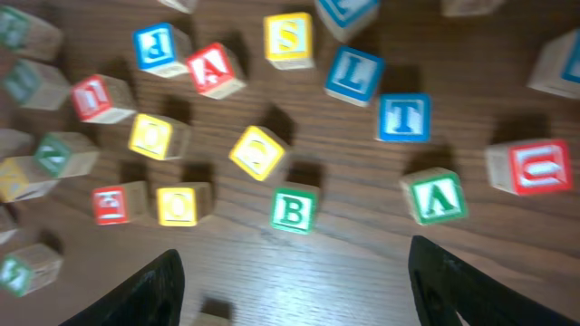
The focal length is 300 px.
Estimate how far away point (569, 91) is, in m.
0.184
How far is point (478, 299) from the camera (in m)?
0.062
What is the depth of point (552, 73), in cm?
17.7
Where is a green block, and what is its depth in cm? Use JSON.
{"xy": [294, 199], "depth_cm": 20.6}
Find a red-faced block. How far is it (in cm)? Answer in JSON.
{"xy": [528, 163], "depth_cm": 17.6}
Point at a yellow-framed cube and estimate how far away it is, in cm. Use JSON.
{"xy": [288, 26], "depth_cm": 19.8}
